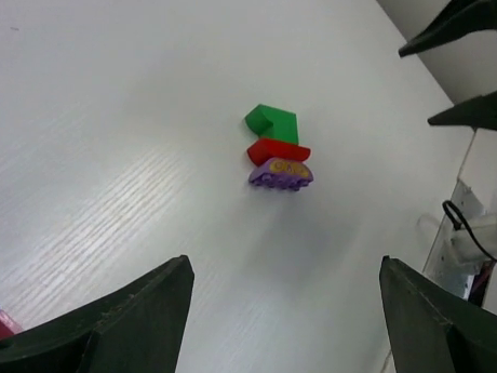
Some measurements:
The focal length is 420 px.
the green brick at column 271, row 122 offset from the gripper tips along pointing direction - 0.280 m
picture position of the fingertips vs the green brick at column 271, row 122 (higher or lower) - lower
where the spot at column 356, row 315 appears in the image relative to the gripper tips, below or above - below
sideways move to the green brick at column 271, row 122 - left: 0.024 m
